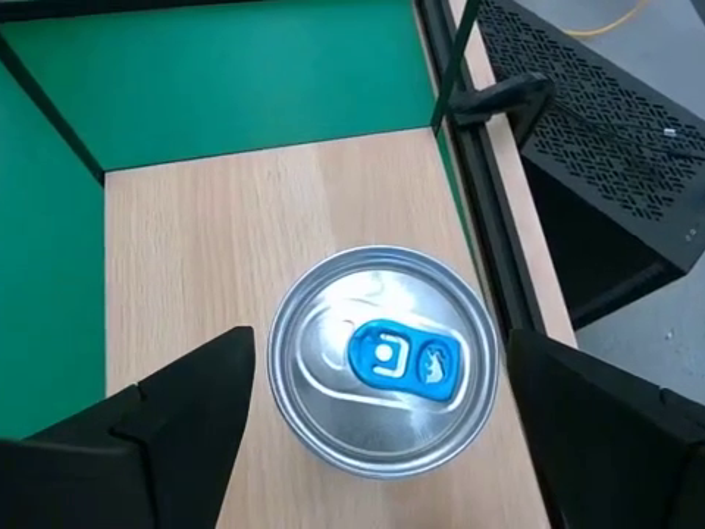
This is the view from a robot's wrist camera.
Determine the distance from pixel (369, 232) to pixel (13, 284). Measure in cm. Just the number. 22.8
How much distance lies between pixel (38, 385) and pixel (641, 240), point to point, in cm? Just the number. 68.4
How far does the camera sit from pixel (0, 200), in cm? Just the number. 31.2
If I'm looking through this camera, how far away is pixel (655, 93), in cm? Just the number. 73.1
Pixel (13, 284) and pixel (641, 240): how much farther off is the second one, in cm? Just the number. 34.8
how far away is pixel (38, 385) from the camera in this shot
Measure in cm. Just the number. 27.0
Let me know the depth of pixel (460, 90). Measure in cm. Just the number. 35.1
